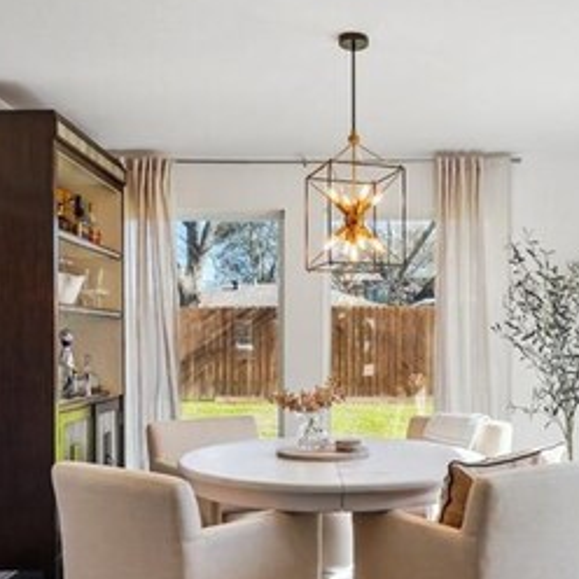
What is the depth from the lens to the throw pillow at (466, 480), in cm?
226.0
